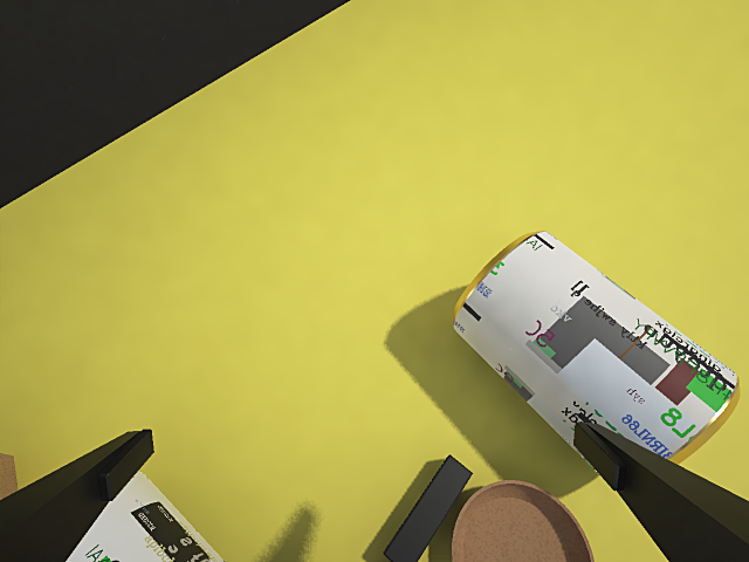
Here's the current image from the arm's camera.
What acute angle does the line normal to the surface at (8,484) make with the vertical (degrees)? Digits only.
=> 90
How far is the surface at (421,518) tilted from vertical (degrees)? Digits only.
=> 90
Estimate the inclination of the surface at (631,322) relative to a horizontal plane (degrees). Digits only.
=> 8
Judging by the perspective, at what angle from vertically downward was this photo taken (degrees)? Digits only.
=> 32
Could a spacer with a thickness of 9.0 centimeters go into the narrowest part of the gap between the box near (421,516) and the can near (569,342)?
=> No.
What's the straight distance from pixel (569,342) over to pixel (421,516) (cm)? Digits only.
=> 10.5
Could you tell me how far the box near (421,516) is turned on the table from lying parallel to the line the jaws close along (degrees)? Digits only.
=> 50
